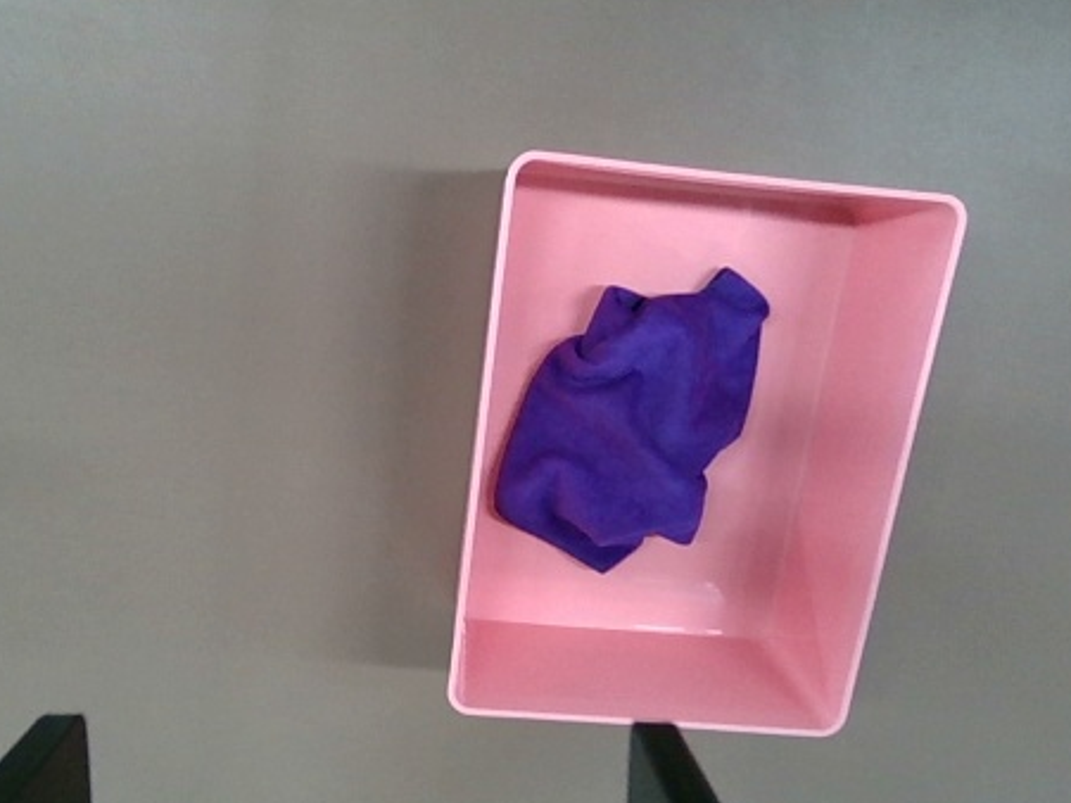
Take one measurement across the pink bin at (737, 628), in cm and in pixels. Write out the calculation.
Actual span: about 24.9 cm
Edge pixels: (479, 428), (904, 477)
Apparent span = sqrt((904 - 479)^2 + (477 - 428)^2) = 428 px
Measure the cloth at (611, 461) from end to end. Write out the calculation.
Actual span: about 18.1 cm
Edge pixels: (570, 555), (685, 294)
Apparent span = sqrt((685 - 570)^2 + (555 - 294)^2) = 285 px
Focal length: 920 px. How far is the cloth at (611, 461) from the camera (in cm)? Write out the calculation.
Distance from the camera = focal length * actual span / apparent span = 920 * 18.1 / 285 = 58.4 cm
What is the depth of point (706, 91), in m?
0.545
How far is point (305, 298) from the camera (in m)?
0.570
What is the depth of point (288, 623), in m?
0.628
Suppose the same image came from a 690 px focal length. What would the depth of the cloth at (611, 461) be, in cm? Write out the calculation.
Distance from the camera = focal length * actual span / apparent span = 690 * 18.1 / 285 = 43.8 cm
